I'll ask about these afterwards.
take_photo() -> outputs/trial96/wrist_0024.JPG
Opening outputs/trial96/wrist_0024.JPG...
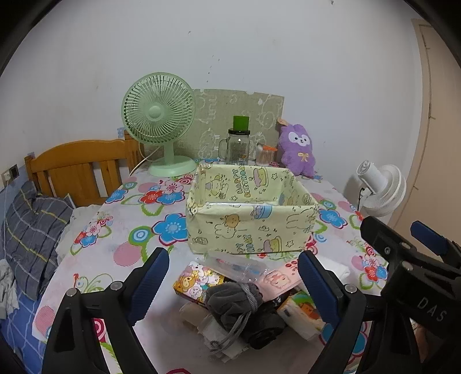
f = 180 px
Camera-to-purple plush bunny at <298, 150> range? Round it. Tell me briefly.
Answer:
Its depth is about 59 cm.
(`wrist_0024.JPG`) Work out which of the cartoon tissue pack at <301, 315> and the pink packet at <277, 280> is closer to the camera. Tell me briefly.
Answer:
The nearer one is the cartoon tissue pack.
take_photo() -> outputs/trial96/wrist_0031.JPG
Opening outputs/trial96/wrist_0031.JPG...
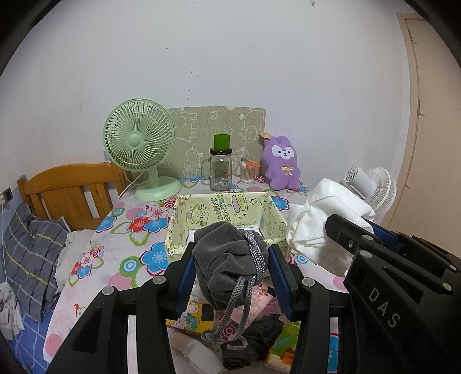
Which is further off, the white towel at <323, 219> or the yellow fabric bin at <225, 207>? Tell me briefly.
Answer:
Farther: the yellow fabric bin
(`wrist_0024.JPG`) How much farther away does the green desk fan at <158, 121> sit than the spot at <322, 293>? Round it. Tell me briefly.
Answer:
I'd say 33 cm.
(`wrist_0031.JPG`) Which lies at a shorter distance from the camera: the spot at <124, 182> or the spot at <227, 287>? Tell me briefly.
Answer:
Pretty sure it's the spot at <227, 287>.
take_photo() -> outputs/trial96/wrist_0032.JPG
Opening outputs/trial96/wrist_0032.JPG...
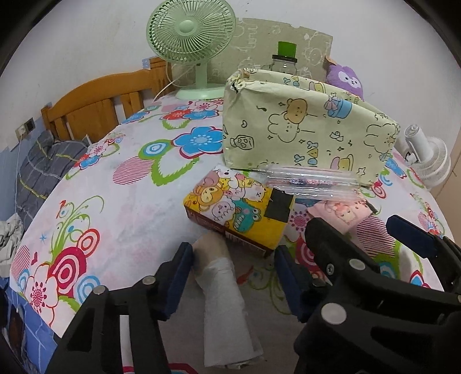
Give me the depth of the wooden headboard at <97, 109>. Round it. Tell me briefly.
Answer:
55 cm or so.
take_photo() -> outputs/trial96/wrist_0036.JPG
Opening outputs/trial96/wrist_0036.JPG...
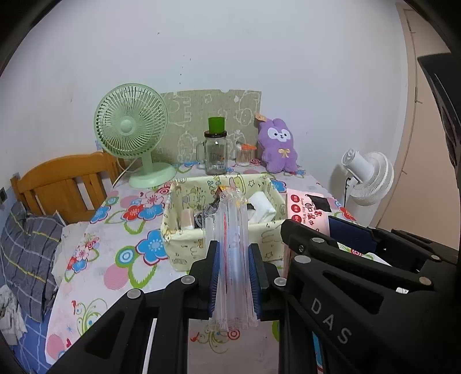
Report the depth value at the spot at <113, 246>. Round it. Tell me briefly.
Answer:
Its depth is about 31 cm.
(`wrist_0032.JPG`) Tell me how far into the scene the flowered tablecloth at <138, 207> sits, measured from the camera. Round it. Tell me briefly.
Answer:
Approximately 15 cm.
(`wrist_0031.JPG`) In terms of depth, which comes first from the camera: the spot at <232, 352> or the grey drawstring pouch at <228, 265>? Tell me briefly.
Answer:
Should be the grey drawstring pouch at <228, 265>.
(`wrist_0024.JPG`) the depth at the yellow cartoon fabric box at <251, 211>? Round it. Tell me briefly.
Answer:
The depth is 23 cm.
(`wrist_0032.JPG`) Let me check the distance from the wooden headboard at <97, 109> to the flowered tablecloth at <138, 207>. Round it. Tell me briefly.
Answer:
Looks like 78 cm.
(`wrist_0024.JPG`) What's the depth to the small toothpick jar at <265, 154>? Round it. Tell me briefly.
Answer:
It's roughly 62 cm from the lens.
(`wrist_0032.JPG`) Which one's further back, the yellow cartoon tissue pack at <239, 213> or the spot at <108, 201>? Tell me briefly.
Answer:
The spot at <108, 201>, I'd say.
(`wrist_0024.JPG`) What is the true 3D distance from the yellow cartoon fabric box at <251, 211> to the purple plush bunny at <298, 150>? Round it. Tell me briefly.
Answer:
roughly 46 cm
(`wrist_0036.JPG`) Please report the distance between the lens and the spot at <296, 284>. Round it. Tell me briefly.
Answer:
6 cm or so.
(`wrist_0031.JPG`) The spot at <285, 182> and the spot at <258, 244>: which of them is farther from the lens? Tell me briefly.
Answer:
It would be the spot at <285, 182>.
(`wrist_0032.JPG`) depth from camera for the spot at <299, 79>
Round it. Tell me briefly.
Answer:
Its depth is about 22 cm.
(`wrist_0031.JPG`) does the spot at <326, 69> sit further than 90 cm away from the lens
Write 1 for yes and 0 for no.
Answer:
0
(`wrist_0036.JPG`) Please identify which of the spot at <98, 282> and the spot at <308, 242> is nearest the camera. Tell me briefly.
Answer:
The spot at <308, 242>, it seems.
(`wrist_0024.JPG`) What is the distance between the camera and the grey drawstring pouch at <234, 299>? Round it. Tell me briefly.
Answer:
About 16 cm from the camera.
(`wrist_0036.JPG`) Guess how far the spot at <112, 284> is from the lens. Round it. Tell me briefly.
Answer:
23 cm from the camera.
